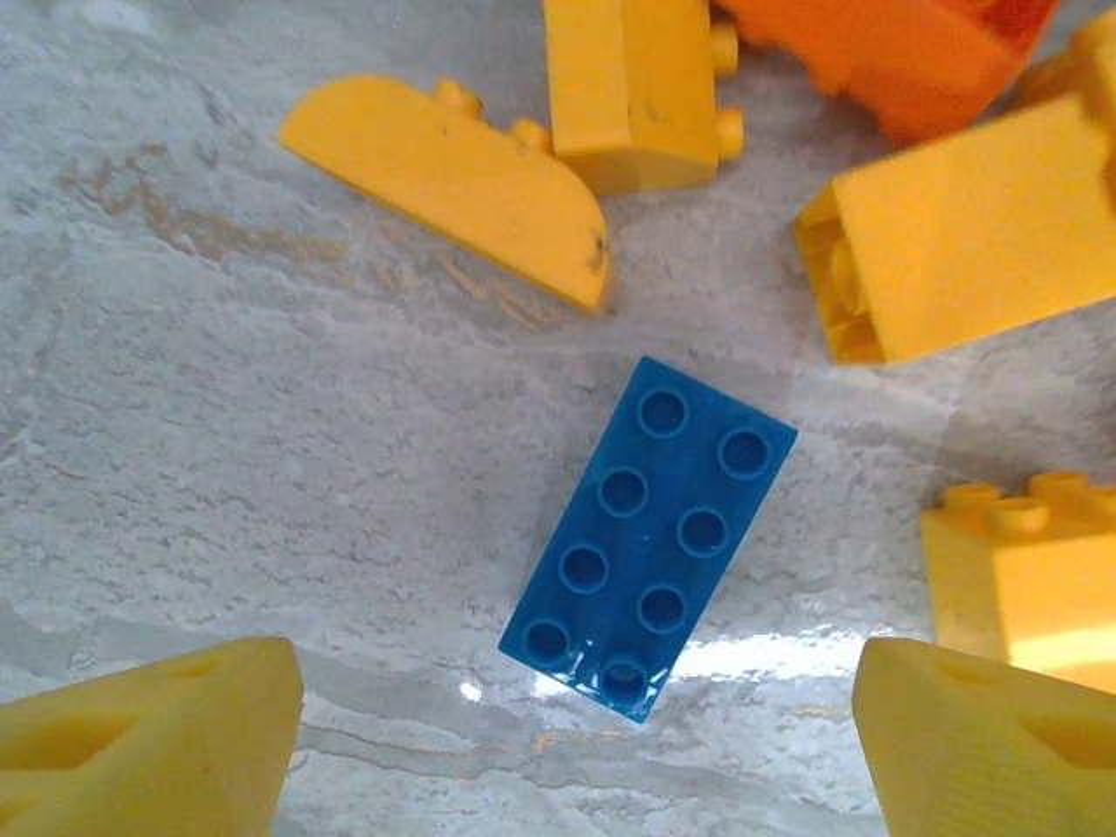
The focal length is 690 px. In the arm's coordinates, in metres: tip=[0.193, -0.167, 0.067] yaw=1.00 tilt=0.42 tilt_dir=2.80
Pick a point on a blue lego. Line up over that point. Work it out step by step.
Blue lego: pixel (649, 537)
Spot straight below the gripper: (595, 600)
Gap right in the picture ≈ 0.010 m
Gap up in the picture ≈ 0.012 m
Picture right, in the arm's axes = (cos(yaw), sin(yaw)) = (cos(1.00), sin(1.00)) = (0.540, 0.841)
Picture up, in the arm's axes = (-sin(yaw), cos(yaw)) = (-0.841, 0.540)
Move = gap right × picture right + gap up × picture up = 0.010 × (0.540, 0.841) + 0.012 × (-0.841, 0.540) = (-0.005, 0.015) m
New position = tip + move = (0.193, -0.167) + (-0.005, 0.015) = (0.188, -0.152) m
Length of the move = √((-0.005)² + 0.015²) = 0.016 m
Lined up to begin with (within 0.02 m)? 0.016 < 0.02, so yes
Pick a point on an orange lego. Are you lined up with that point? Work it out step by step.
Orange lego: pixel (890, 53)
Spot straight below the gripper: (595, 600)
Gap right in the picture ≈ 0.050 m
Gap up in the picture ≈ 0.094 m
Picture right, in the arm's axes = (cos(yaw), sin(yaw)) = (cos(1.00), sin(1.00)) = (0.540, 0.841)
Picture up, in the arm's axes = (-sin(yaw), cos(yaw)) = (-0.841, 0.540)
Move = gap right × picture right + gap up × picture up = 0.050 × (0.540, 0.841) + 0.094 × (-0.841, 0.540) = (-0.052, 0.093) m
New position = tip + move = (0.193, -0.167) + (-0.052, 0.093) = (0.141, -0.074) m
Length of the move = √((-0.052)² + 0.093²) = 0.107 m
Lined up (within 0.02 m)? 0.107 ≥ 0.02, so no
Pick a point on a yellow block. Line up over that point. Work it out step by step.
Yellow block: pixel (630, 88)
Spot straight below the gripper: (595, 600)
Gap right in the picture ≈ 0.007 m
Gap up in the picture ≈ 0.089 m
Picture right, in the arm's axes = (cos(yaw), sin(yaw)) = (cos(1.00), sin(1.00)) = (0.540, 0.841)
Picture up, in the arm's axes = (-sin(yaw), cos(yaw)) = (-0.841, 0.540)
Move = gap right × picture right + gap up × picture up = 0.007 × (0.540, 0.841) + 0.089 × (-0.841, 0.540) = (-0.071, 0.054) m
New position = tip + move = (0.193, -0.167) + (-0.071, 0.054) = (0.122, -0.113) m
Length of the move = √((-0.071)² + 0.054²) = 0.089 m
Lined up to begin with (within 0.02 m)? 0.089 ≥ 0.02, so no
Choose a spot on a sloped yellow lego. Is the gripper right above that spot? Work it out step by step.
Sloped yellow lego: pixel (459, 183)
Spot straight below the gripper: (595, 600)
Gap right in the picture ≈ -0.021 m
Gap up in the picture ≈ 0.074 m
Picture right, in the arm's axes = (cos(yaw), sin(yaw)) = (cos(1.00), sin(1.00)) = (0.540, 0.841)
Picture up, in the arm's axes = (-sin(yaw), cos(yaw)) = (-0.841, 0.540)
Move = gap right × picture right + gap up × picture up = -0.021 × (0.540, 0.841) + 0.074 × (-0.841, 0.540) = (-0.074, 0.022) m
New position = tip + move = (0.193, -0.167) + (-0.074, 0.022) = (0.119, -0.145) m
Length of the move = √((-0.074)² + 0.022²) = 0.077 m
Lined up (within 0.02 m)? 0.077 ≥ 0.02, so no
